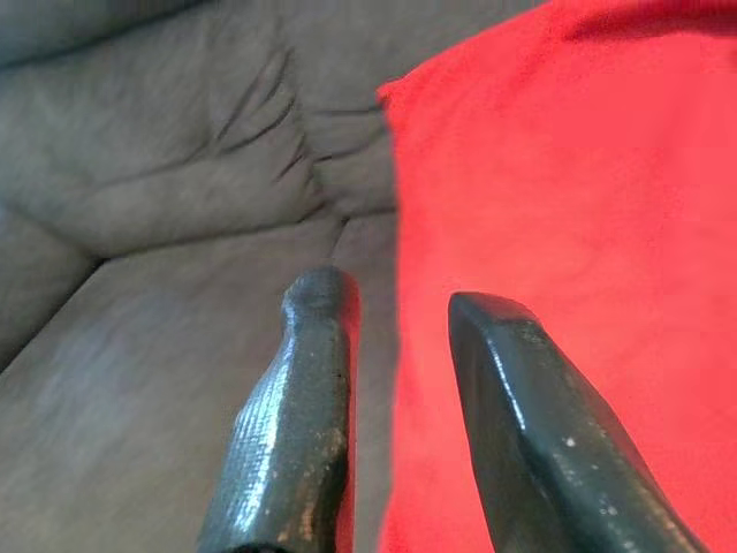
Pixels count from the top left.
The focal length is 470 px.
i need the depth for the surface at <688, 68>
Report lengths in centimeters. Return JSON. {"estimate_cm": 41.4}
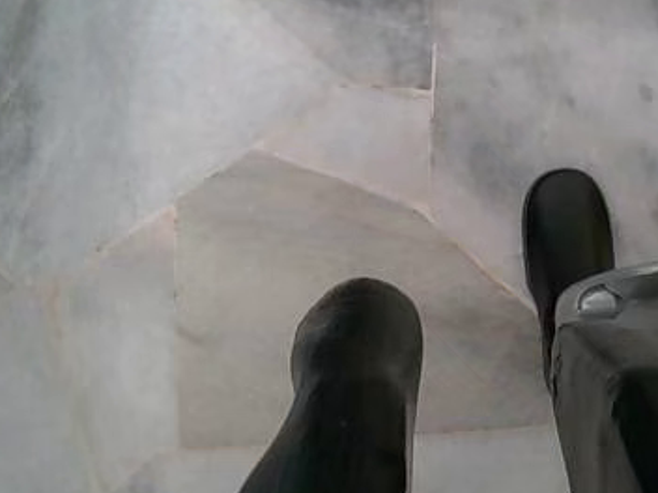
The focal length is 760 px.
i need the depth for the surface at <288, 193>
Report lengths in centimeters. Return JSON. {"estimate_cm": 63.3}
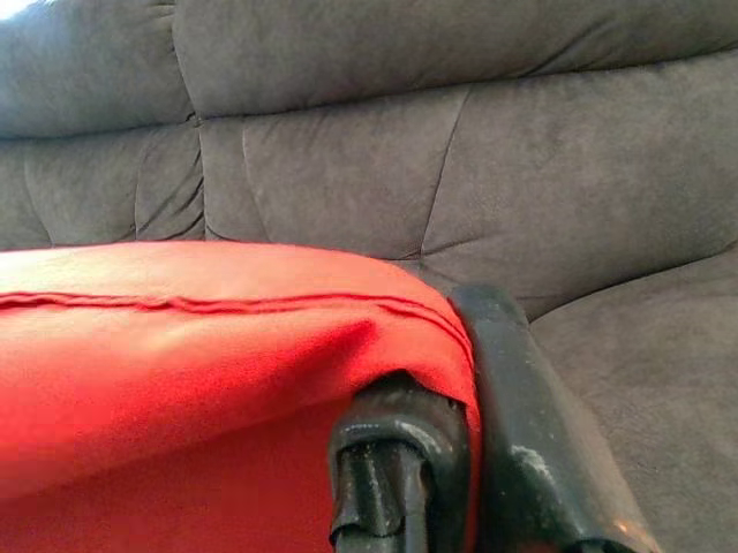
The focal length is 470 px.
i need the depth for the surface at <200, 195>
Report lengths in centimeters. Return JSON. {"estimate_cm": 70.5}
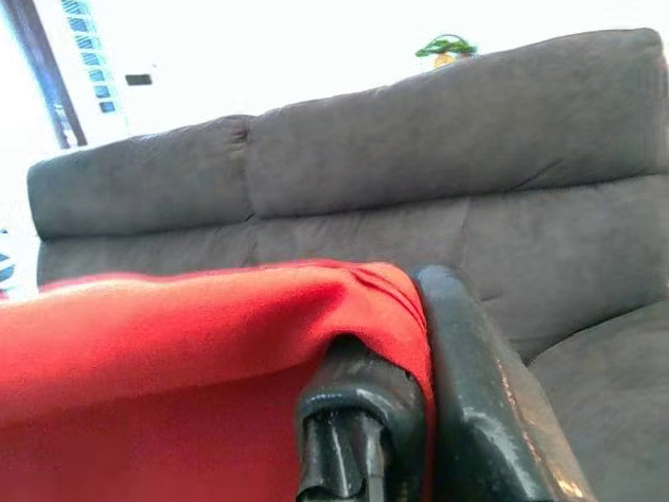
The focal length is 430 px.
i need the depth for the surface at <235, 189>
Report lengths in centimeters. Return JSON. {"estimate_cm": 82.5}
